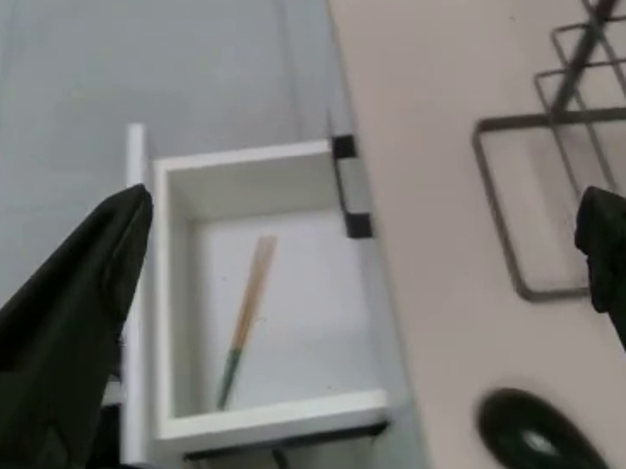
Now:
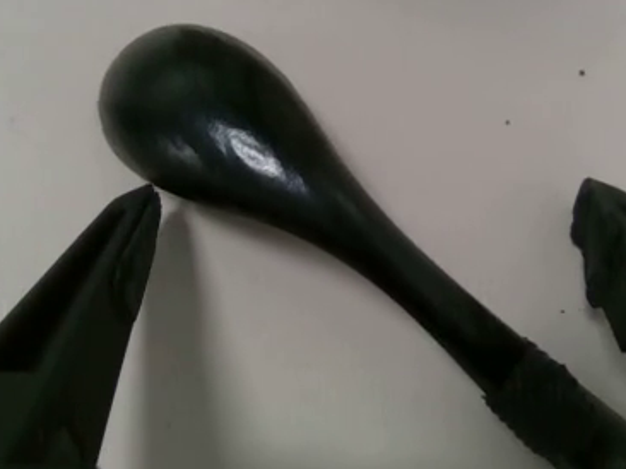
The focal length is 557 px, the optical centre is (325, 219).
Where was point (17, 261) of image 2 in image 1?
out of view
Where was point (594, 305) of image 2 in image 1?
on the gripper
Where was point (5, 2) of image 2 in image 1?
[447, 335]
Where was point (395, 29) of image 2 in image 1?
out of view
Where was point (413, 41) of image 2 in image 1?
out of view
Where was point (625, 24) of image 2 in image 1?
out of view
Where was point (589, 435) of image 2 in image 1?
out of view
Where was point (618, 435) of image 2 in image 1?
on the gripper
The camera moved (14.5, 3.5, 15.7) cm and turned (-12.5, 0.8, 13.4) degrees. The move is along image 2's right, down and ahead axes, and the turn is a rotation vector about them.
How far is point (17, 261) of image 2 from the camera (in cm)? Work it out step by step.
Match in image 1: out of view, so can't triangulate
Depth: about 12.1 cm
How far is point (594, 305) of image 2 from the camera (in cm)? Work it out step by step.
Match in image 1: it moves with the camera, so can't triangulate
Depth: about 11.0 cm
